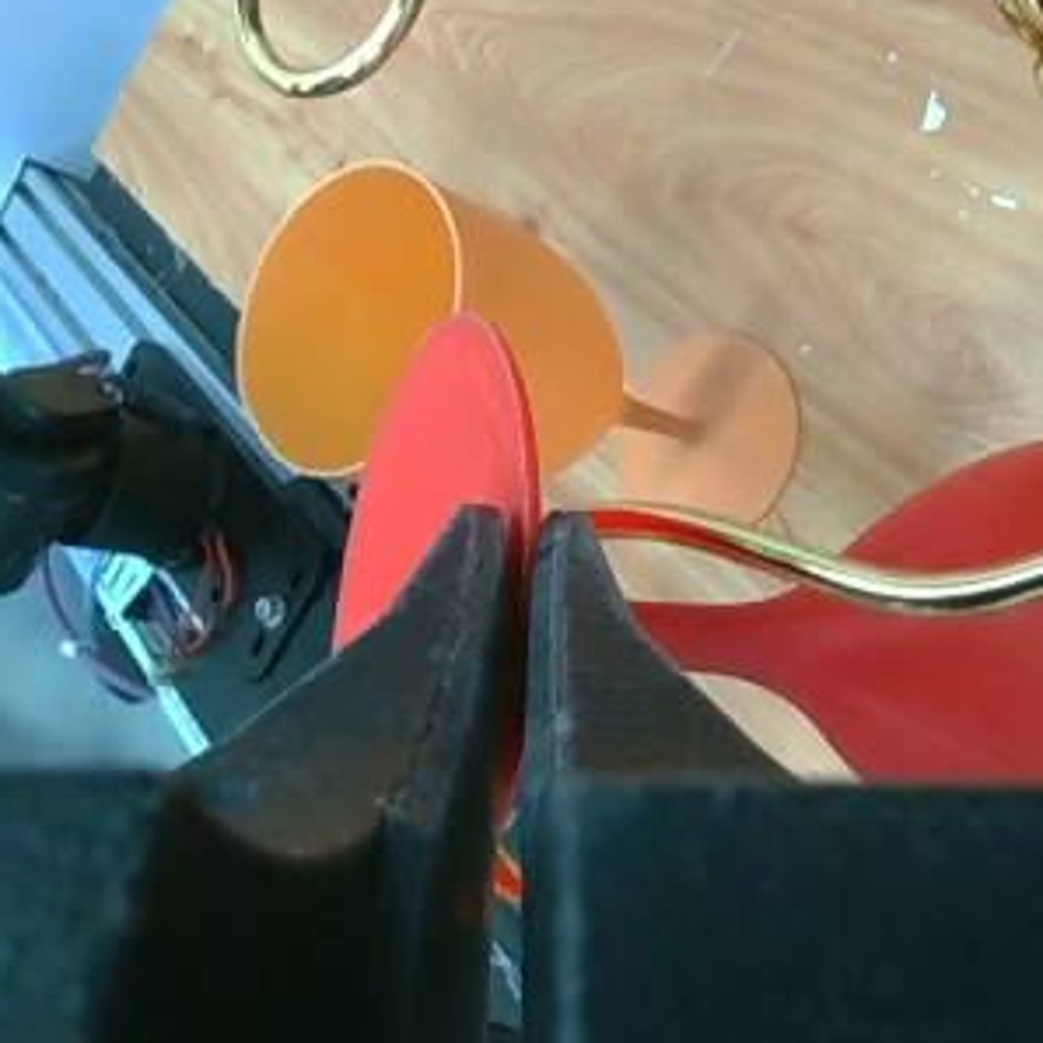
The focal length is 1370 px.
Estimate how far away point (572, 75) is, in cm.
55.2
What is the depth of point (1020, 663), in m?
0.161
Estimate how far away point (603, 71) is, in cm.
54.1
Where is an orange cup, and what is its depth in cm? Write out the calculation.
Position in the image: (379, 253)
Edge pixels: (244, 325), (608, 313)
Size in the image = sqrt((608 - 244)^2 + (325 - 313)^2) = 364 px
Actual size ≈ 10.0 cm
Depth = focal length * actual size / size in the image = 1370 * 10.0 / 364 = 37.6 cm
